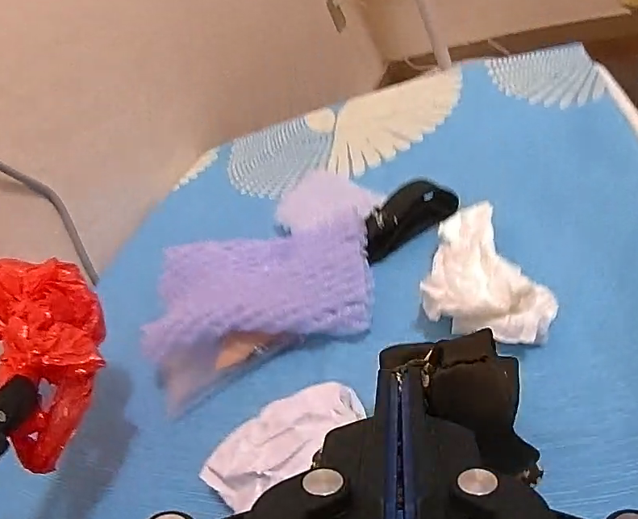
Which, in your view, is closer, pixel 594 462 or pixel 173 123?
pixel 594 462

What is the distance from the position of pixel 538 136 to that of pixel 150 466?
1.079 feet

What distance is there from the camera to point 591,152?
0.274m

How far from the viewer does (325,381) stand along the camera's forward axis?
24.0 cm

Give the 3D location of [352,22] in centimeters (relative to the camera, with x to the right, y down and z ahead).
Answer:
(7.5, -65.2, 125.7)

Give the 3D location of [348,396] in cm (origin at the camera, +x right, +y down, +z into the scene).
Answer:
(1.2, 6.1, 21.5)

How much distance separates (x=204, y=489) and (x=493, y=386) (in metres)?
0.166

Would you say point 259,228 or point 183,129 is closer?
point 259,228

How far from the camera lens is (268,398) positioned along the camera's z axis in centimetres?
24.8

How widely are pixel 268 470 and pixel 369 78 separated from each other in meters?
1.268

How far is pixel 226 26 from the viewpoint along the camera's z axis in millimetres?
699

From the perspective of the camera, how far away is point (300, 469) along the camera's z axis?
0.600ft

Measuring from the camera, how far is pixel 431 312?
8.91 inches

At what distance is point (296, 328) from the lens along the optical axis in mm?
260

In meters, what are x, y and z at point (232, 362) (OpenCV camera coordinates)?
(-0.050, 0.058, 0.274)

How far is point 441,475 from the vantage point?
0.268ft

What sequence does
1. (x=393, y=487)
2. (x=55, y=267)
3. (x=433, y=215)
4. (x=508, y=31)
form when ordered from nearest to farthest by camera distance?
(x=393, y=487), (x=55, y=267), (x=433, y=215), (x=508, y=31)

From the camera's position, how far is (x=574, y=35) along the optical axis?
122.0 cm

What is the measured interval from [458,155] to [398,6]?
1188 millimetres

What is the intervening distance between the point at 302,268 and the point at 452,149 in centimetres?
16.3

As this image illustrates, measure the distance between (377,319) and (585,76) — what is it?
0.283 metres

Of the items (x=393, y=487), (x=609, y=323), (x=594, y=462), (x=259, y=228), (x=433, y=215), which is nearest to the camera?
(x=393, y=487)

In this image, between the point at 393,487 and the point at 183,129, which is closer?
the point at 393,487
